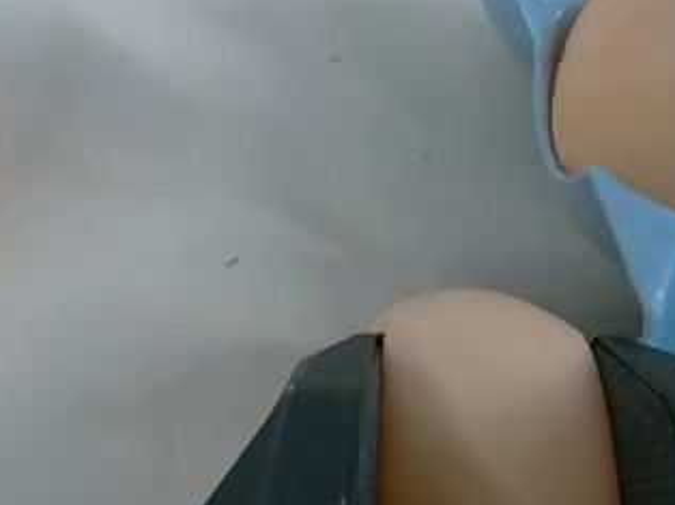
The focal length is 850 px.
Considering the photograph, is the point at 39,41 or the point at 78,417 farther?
the point at 39,41

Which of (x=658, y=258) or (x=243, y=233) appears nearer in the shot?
(x=658, y=258)

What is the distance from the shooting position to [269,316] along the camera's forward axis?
0.421 ft

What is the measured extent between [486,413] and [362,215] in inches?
2.44

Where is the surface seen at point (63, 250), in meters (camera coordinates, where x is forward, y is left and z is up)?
(0.134, 0.041, 0.000)

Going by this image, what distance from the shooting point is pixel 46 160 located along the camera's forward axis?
0.145m

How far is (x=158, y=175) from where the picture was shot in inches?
5.72

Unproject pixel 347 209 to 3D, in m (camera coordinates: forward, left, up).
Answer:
(0.143, -0.002, 0.007)

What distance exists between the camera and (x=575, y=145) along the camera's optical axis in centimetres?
11.3

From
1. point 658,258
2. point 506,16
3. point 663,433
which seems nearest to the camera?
point 663,433

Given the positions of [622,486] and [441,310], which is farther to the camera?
[441,310]

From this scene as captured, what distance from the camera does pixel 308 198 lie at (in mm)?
144

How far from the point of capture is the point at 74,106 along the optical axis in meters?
0.153

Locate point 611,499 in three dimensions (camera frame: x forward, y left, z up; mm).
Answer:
(82, -27, -25)

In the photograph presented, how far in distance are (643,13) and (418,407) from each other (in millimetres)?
59

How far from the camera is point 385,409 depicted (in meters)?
0.090

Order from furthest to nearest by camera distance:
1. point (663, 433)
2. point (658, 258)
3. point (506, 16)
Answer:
point (506, 16), point (658, 258), point (663, 433)

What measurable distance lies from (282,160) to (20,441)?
63 millimetres

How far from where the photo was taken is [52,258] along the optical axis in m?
0.133

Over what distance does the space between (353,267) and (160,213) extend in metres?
0.032

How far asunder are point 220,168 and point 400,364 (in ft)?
0.214

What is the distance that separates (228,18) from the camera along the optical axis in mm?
169

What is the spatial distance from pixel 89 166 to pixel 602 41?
0.084 meters
